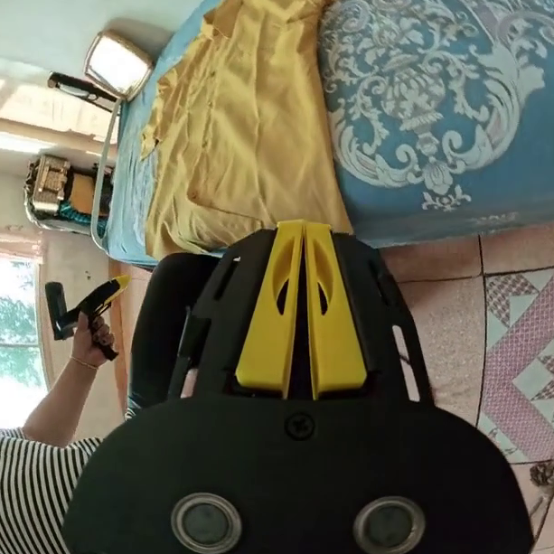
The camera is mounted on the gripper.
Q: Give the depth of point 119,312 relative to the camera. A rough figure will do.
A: About 360 centimeters from the camera.
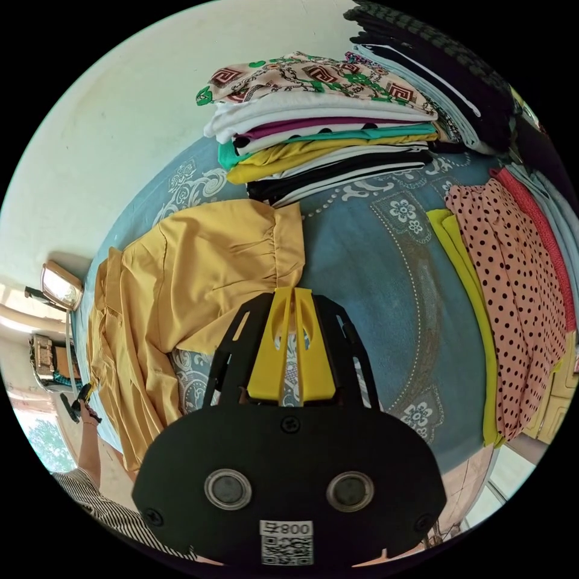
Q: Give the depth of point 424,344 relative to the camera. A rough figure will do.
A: About 17 centimeters from the camera.
